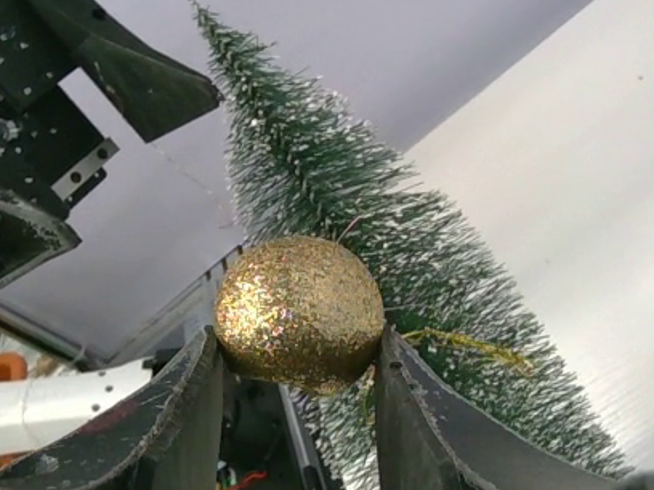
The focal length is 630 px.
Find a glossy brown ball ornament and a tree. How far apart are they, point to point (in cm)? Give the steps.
Glossy brown ball ornament: at (298, 306), depth ≈ 12.5 cm
Tree: at (310, 170), depth ≈ 21.8 cm
Difference in the image plane ≈ 4.0 cm
Depth difference = 21.8 − 12.5 = 9.3 cm
Total distance = √(difference in the image plane² + depth difference²) = √(4.0² + 9.3²) = 10.1 cm
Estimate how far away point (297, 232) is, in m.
0.22
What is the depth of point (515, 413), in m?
0.22
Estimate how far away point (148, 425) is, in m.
0.09
